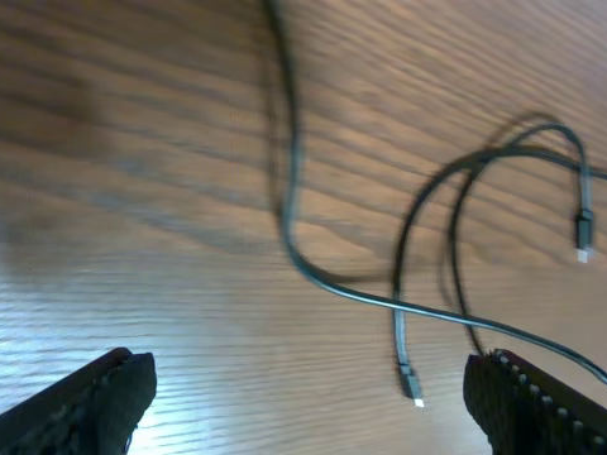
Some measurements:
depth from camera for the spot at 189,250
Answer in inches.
6.5

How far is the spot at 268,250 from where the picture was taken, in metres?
0.184

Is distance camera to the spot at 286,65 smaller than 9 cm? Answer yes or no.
no

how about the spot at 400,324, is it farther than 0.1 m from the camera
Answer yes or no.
yes

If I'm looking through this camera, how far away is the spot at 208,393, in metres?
0.181

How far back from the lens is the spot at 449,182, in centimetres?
23.2

